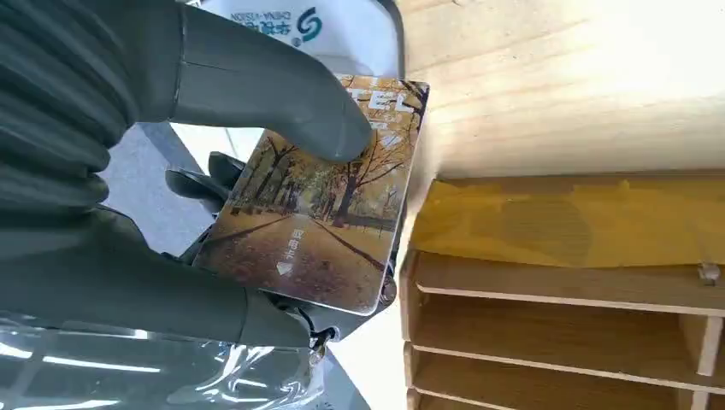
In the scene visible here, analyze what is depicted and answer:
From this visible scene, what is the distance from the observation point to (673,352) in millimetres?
136

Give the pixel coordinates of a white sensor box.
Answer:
(291, 20)

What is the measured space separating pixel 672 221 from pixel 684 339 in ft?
0.15

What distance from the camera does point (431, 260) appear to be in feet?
0.53

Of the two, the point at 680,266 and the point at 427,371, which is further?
the point at 427,371

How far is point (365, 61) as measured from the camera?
159 mm

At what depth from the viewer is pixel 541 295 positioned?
132mm

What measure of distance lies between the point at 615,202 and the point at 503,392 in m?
0.09

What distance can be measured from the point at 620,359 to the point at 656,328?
2.2 cm

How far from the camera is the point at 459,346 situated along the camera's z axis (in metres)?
0.16

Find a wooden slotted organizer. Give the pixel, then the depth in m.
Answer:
[557, 283], 0.136 m

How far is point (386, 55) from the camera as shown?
15.3 centimetres

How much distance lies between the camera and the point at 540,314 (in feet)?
0.54

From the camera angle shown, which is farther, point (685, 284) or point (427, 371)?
point (427, 371)

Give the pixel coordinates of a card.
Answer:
(325,206)

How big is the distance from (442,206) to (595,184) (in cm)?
6.6

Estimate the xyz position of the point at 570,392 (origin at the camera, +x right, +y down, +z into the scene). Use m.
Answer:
(0.087, 0.078, 0.154)

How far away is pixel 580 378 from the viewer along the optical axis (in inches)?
6.20

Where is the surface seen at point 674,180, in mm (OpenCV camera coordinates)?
(127, -11, 149)
